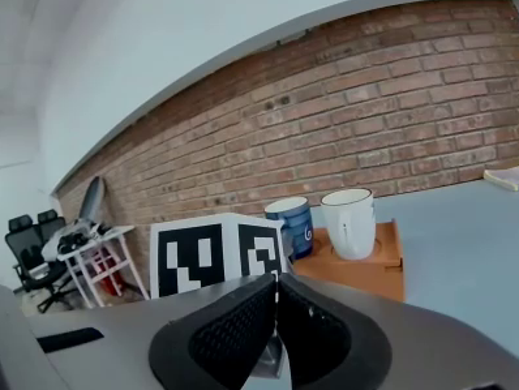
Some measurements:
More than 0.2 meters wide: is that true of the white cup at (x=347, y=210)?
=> nope
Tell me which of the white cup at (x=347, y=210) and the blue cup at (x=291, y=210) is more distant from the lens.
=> the blue cup
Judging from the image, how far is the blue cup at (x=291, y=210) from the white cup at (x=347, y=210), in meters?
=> approximately 0.087 meters
